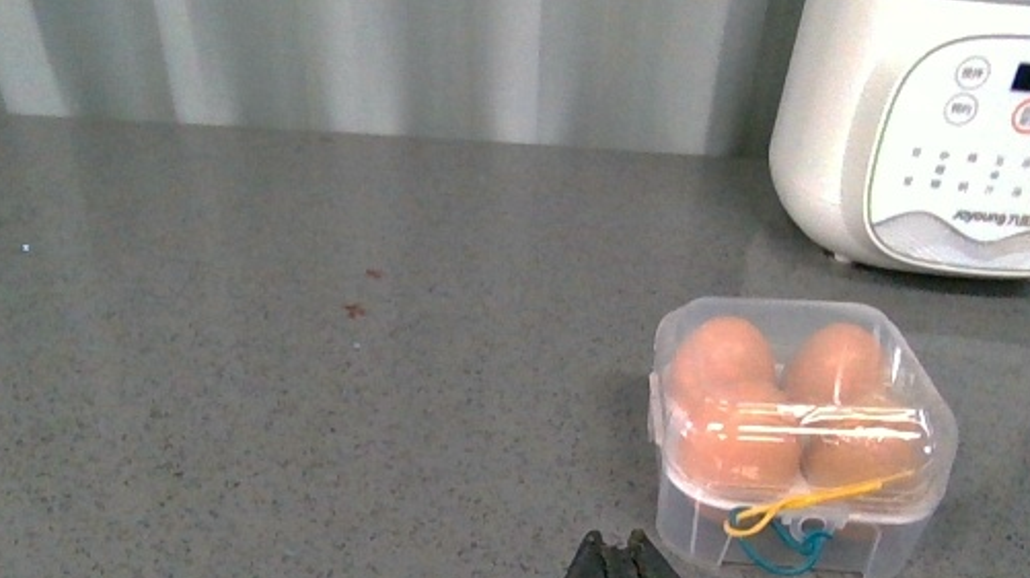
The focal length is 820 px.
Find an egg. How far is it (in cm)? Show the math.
Pixel: (839, 367)
Opposite edges: (788, 364), (883, 364)
Size in the image = 883 - 788 = 95 px
Actual size ≈ 3.6 cm
Distance = focal length · actual size / size in the image = 820 · 3.6 / 95 = 31.1 cm
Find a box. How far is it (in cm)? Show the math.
Pixel: (802, 426)
Opposite edges: (650, 432), (954, 446)
Size in the image = √((954 - 650)² + (446 - 432)²) = 304 px
Actual size ≈ 10.2 cm
Distance = focal length · actual size / size in the image = 820 · 10.2 / 304 = 27.5 cm
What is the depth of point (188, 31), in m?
0.692
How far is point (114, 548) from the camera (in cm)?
28.9
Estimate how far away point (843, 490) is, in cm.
27.2
